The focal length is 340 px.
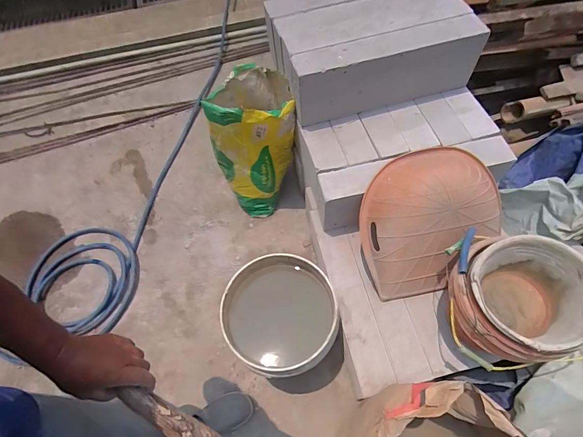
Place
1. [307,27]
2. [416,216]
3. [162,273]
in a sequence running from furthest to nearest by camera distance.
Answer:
[162,273], [307,27], [416,216]

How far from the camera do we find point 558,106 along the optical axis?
1.35m

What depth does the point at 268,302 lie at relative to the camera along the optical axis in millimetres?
1030

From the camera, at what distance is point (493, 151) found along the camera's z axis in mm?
1013

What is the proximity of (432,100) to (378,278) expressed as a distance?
25.83 inches

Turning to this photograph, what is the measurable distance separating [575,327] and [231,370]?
97.0 centimetres

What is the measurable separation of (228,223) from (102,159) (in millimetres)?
802

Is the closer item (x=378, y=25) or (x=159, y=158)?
(x=378, y=25)

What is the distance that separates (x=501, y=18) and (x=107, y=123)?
1.94m

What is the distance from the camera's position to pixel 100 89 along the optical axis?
197.4 cm

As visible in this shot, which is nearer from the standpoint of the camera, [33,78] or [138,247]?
[138,247]

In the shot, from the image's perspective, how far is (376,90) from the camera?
106.8 centimetres

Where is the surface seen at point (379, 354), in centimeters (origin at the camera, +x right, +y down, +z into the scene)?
(24.7, 38.2, 93.7)

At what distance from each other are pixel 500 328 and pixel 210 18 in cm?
226.1

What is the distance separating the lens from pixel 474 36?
1.02m

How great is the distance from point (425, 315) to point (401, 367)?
0.539 feet

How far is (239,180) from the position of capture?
129.2 centimetres

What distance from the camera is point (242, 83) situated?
118.4 centimetres

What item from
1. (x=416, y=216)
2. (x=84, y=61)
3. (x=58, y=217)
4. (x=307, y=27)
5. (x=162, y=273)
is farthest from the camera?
(x=84, y=61)

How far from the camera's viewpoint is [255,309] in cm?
103.8

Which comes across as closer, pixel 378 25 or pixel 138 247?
pixel 378 25

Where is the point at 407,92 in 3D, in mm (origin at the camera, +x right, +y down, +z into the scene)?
(386, -418, 1107)

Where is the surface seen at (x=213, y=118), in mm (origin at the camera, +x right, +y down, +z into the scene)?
(-250, -320, 1087)
